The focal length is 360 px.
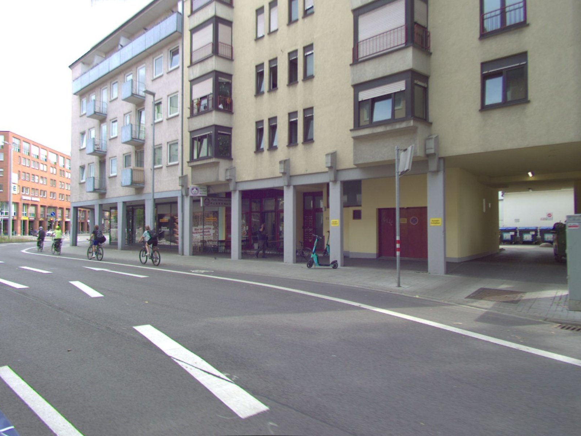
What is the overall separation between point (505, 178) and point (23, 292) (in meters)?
18.2

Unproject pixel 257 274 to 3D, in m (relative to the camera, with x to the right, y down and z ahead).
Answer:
(-1.23, 2.02, 13.25)

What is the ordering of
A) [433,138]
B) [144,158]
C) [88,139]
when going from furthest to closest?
[88,139] → [144,158] → [433,138]

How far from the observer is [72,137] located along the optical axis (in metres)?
30.5

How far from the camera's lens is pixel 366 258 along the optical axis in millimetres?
16202

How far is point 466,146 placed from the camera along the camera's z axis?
1160cm

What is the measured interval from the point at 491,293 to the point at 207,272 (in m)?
9.57

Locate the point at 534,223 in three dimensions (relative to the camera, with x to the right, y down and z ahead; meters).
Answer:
(20.19, 0.47, 31.68)

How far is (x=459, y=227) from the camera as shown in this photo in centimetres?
1399

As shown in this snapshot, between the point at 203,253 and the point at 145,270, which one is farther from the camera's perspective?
the point at 203,253

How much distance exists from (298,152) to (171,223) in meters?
14.1

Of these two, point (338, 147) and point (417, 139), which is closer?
point (417, 139)

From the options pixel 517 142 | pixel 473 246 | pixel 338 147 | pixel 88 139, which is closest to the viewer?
pixel 517 142

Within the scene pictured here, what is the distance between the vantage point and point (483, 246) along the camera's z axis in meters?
16.8

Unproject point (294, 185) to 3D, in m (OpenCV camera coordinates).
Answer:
(0.15, -1.34, 15.61)

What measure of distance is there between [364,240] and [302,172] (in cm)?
406

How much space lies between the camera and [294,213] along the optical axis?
15.7 metres

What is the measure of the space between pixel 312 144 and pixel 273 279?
19.3ft

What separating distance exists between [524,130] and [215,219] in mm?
17118

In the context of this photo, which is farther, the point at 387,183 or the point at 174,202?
the point at 174,202

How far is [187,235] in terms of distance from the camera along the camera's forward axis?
20.1 meters

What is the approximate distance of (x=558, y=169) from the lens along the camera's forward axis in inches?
571

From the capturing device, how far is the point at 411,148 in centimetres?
1187
